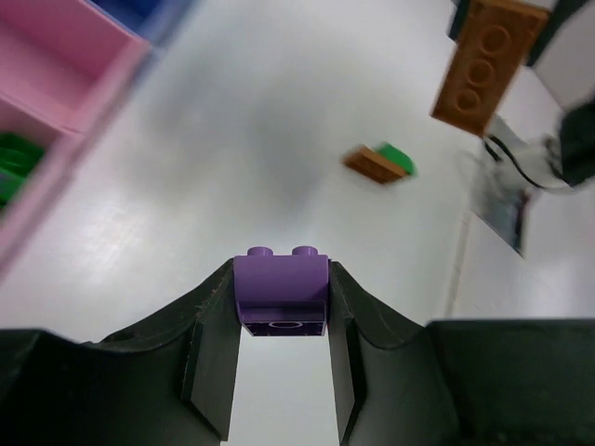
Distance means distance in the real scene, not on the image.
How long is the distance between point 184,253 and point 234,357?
0.171 m

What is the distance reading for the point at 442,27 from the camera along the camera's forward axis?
562 mm

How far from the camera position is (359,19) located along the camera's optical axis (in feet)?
1.493

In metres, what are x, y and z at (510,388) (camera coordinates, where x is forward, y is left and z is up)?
(0.030, -0.018, -0.014)

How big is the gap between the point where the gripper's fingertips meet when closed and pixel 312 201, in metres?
0.211

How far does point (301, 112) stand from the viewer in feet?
1.217

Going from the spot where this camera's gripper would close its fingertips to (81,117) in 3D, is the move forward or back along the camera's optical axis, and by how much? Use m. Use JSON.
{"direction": "forward", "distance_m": 0.042}

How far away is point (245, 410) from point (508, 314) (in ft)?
1.260

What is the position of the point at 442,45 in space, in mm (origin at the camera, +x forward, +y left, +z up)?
(550, -215, 270)

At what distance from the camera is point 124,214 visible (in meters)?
0.261

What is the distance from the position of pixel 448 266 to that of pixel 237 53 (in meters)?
0.340

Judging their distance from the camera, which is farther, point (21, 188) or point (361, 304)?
point (21, 188)

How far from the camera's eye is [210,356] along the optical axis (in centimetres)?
9.1

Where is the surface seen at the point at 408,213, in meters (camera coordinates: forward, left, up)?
(0.429, -0.127, 0.012)

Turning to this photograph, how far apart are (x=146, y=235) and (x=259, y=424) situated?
0.169 m

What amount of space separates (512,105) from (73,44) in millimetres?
646

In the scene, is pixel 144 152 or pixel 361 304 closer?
pixel 361 304

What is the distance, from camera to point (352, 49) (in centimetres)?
43.6

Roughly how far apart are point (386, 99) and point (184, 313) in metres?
0.422

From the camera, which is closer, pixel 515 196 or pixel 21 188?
pixel 21 188

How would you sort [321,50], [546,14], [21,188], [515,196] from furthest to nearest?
[515,196] > [321,50] > [21,188] > [546,14]

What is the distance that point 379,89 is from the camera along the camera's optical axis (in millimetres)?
447

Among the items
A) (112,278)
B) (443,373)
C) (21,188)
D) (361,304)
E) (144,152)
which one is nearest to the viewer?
(443,373)

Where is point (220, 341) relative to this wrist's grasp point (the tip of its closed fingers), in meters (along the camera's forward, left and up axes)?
(-0.048, 0.016, -0.014)

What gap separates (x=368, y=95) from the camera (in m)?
0.434

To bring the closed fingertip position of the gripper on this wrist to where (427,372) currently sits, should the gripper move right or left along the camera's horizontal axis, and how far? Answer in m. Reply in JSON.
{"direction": "right", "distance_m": 0.021}

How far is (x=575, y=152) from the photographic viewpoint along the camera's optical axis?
0.436m
